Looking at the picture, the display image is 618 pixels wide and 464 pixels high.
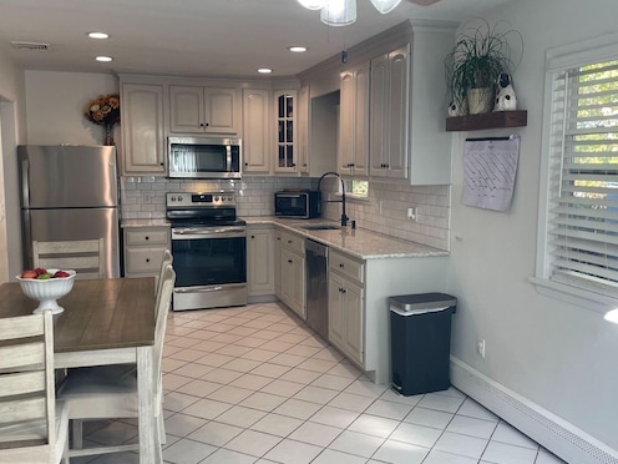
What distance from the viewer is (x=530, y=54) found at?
3041 millimetres

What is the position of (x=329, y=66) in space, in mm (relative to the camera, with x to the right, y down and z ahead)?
(185, -1488, 5022)

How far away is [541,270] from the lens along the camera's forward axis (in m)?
3.01

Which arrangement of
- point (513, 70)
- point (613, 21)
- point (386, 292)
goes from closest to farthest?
point (613, 21) < point (513, 70) < point (386, 292)

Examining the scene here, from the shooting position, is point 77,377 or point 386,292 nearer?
point 77,377

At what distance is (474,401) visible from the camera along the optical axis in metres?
3.55

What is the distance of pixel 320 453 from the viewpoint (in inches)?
115

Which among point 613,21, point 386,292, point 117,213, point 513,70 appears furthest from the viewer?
point 117,213

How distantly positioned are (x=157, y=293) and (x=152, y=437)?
71 cm

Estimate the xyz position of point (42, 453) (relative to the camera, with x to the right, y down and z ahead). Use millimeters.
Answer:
(-993, 825, 2103)

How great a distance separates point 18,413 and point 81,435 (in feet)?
3.17

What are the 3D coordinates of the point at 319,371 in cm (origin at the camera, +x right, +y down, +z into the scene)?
(8, 100, 405)

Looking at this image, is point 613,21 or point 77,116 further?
point 77,116

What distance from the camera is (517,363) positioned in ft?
10.6

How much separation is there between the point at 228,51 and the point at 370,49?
46.4 inches

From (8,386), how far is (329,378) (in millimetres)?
2299

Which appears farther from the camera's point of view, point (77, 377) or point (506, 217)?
point (506, 217)

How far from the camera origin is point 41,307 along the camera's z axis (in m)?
2.71

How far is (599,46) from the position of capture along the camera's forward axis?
2568mm

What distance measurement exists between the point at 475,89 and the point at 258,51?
6.57 feet

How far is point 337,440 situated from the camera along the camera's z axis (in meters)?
3.04

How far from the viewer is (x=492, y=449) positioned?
116 inches

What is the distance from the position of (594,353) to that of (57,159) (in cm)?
443
